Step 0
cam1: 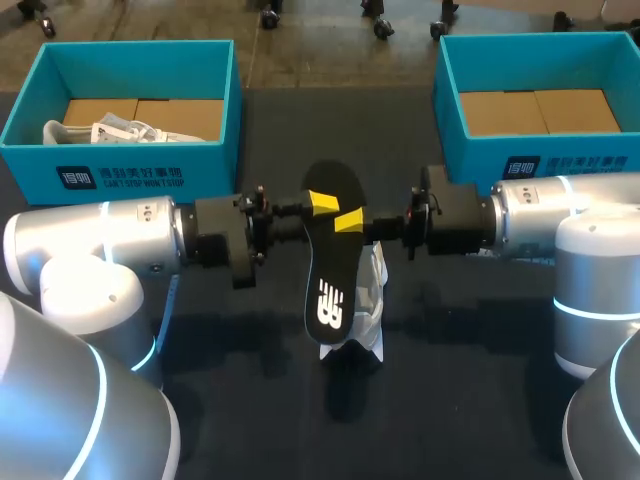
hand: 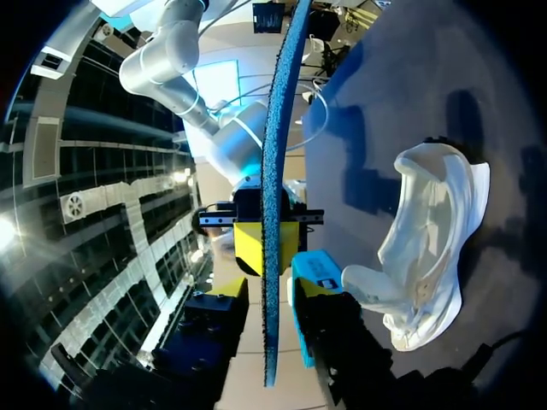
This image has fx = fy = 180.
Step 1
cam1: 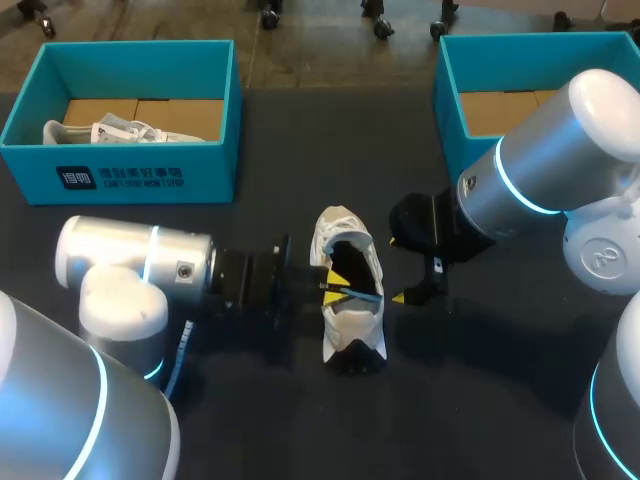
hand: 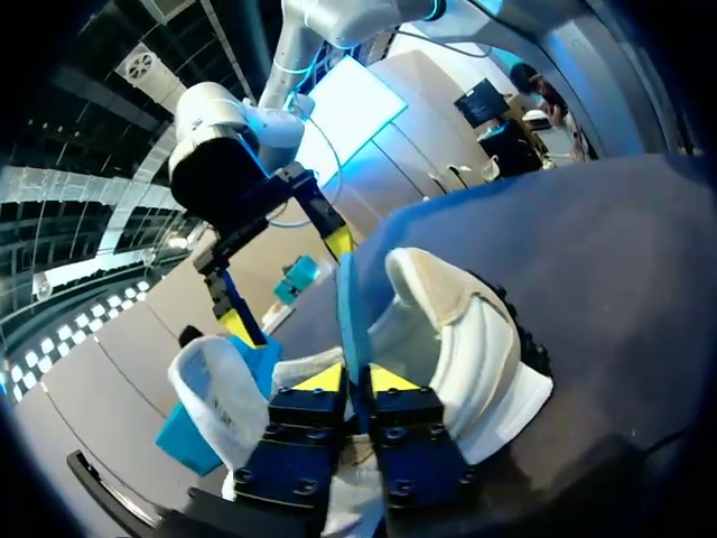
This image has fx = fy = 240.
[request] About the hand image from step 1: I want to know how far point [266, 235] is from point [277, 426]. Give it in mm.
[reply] Straight line: 2404 millimeters.
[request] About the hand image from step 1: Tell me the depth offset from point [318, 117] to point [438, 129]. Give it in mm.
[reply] Point [438, 129] is farther by 377 millimeters.
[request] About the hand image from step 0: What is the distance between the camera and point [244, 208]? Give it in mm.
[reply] Around 188 millimeters.
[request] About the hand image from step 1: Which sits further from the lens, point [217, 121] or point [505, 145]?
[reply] Point [505, 145] is more distant.
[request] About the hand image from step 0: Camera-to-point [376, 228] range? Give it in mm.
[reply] I'd say 346 millimeters.
